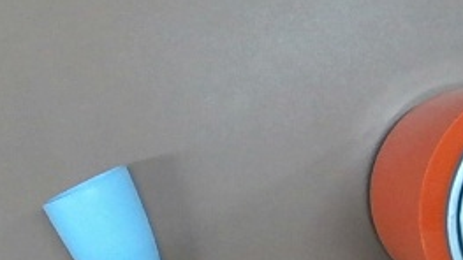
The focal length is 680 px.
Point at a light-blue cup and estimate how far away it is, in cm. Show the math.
Pixel: (99, 216)
Opposite edges: (74, 258), (148, 221)
Size in the image = √((148 − 74)² + (258 − 221)²) = 83 px
Actual size ≈ 7.0 cm
Distance = focal length × actual size / size in the image = 680 × 7.0 / 83 = 57.3 cm
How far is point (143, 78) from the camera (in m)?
0.61
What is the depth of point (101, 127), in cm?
61.5
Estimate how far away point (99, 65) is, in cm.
60.7
